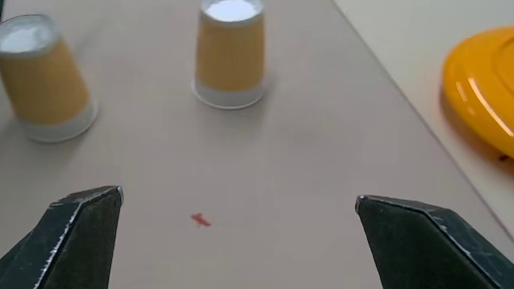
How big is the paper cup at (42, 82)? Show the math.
Physical size ~ 10.2 cm
Opposite edges: (13, 18), (68, 138)
Apparent size = sqrt((68 - 13)**2 + (138 - 18)**2) = 132 px
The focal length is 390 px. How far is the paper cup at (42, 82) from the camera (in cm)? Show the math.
Distance = focal length * physical size / apparent size = 390 * 10.2 / 132 = 30.1 cm
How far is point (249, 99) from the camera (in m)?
0.366
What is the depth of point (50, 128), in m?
0.330
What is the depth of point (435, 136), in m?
0.346
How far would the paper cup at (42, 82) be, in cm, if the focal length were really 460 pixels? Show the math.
Distance = focal length * physical size / apparent size = 460 * 10.2 / 132 = 35.5 cm
